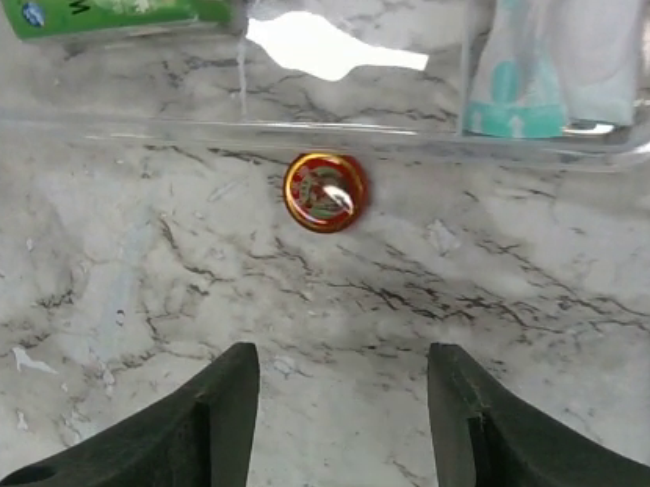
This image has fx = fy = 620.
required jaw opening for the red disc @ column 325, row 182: 26 millimeters.
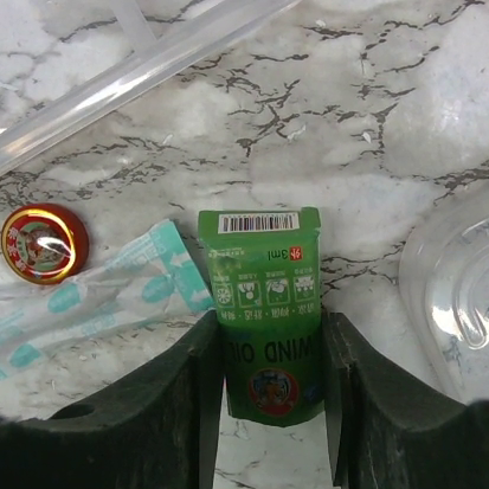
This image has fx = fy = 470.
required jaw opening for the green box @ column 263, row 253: 29 millimeters.
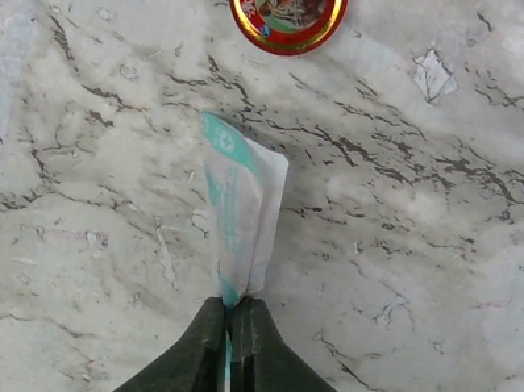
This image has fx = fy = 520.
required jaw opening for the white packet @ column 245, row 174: 18 millimeters.
